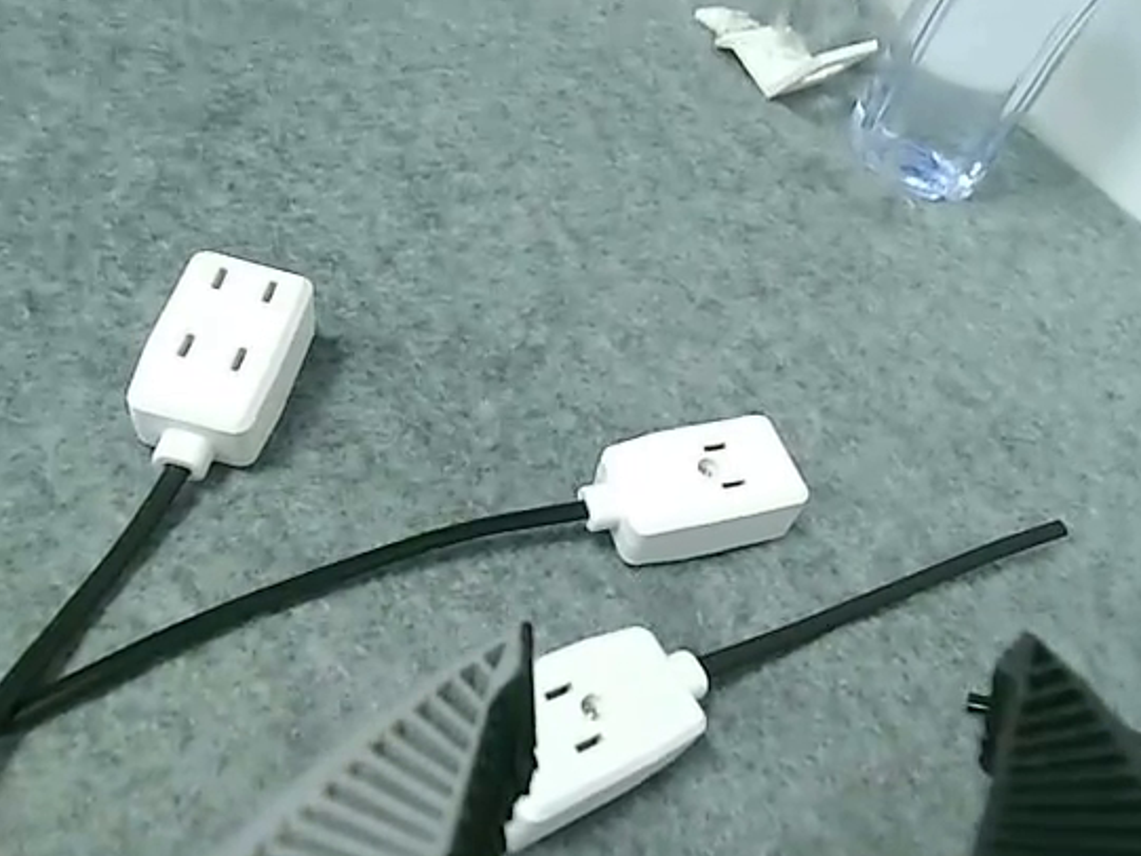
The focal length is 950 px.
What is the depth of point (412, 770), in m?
0.094
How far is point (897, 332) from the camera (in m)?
0.327
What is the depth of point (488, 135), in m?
0.329
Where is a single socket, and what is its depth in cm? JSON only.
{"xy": [600, 715], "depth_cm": 18.9}
